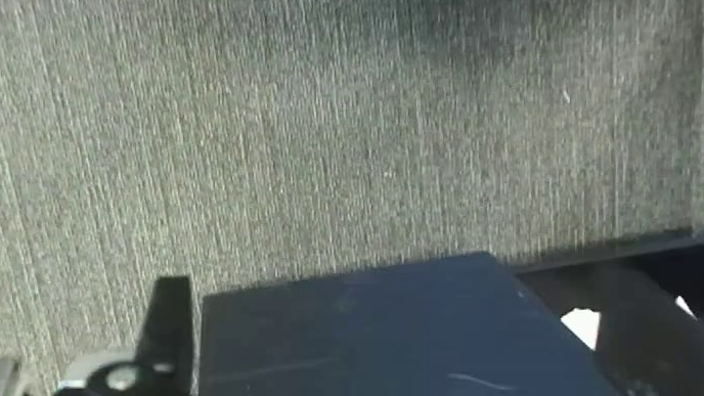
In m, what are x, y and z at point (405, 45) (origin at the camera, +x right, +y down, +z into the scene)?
(0.055, -0.162, 0.817)

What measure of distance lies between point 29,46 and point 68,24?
49mm

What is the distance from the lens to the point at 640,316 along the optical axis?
153 millimetres

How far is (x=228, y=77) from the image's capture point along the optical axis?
0.806m

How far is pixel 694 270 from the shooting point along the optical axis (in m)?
0.776

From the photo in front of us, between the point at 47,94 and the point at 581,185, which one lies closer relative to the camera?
the point at 47,94

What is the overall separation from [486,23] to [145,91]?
1.213ft

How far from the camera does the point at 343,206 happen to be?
0.858m

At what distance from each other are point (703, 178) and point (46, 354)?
784 millimetres

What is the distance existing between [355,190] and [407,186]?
0.058 metres

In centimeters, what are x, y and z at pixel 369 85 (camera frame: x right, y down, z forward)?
(1.8, -12.1, 82.4)

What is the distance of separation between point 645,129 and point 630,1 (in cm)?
13.8

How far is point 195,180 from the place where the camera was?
2.728 feet

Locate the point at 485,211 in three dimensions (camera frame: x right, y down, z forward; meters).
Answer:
(0.149, 0.016, 0.873)

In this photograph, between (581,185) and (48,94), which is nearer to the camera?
(48,94)

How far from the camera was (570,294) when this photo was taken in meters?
0.772

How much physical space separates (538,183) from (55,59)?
0.547 meters

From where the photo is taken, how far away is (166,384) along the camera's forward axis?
11.1 centimetres

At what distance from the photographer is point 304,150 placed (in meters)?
0.837

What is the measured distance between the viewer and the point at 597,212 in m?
0.886

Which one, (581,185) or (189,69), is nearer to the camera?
(189,69)
